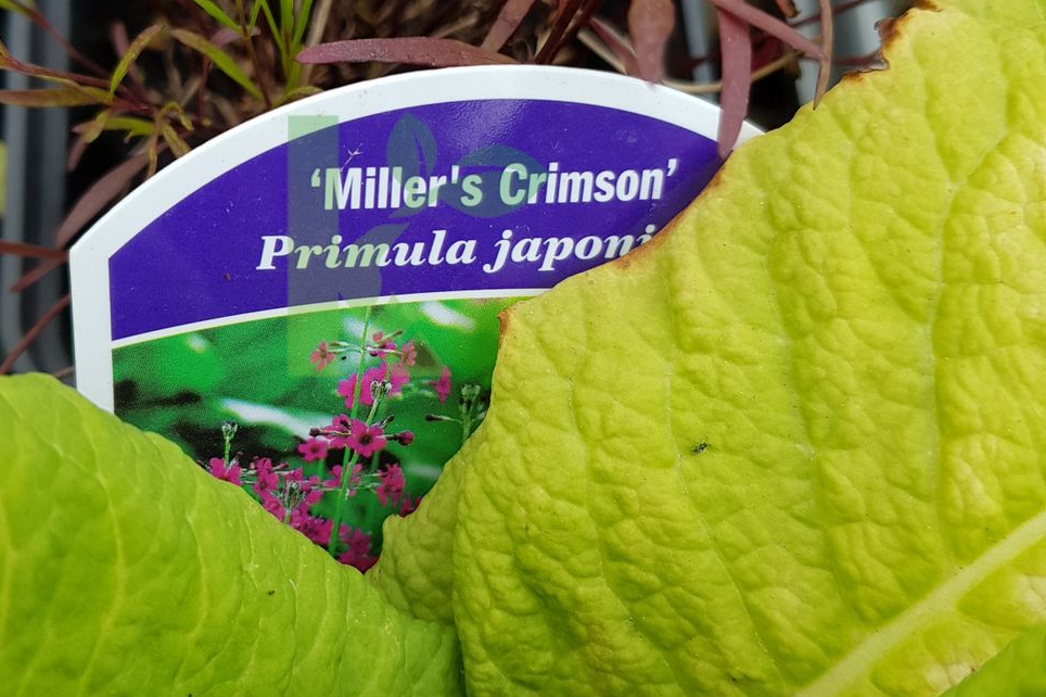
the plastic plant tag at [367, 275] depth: 196 millimetres
